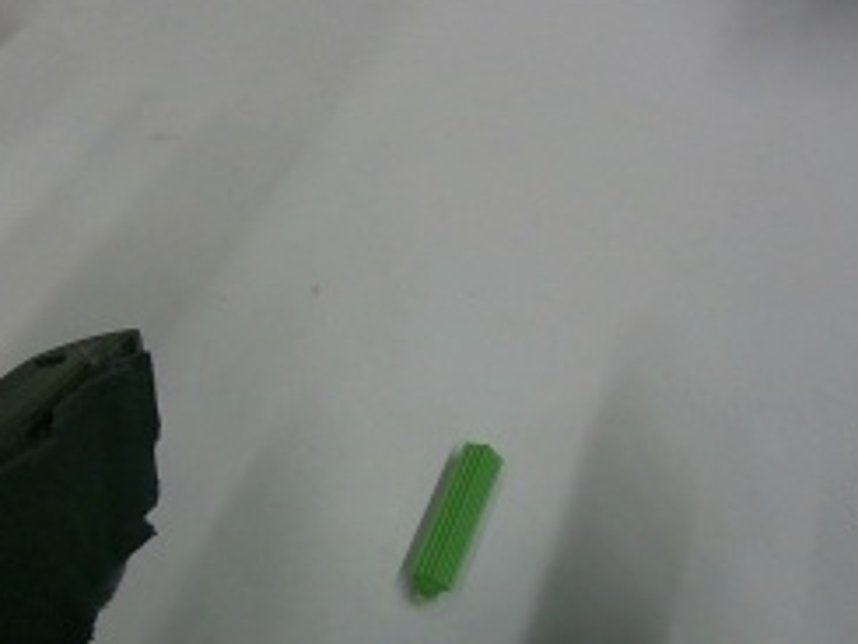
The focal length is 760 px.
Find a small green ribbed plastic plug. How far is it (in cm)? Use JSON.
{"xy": [453, 516], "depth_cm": 12.2}
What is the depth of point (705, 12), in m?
0.215
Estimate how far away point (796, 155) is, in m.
0.192
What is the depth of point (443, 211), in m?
0.158
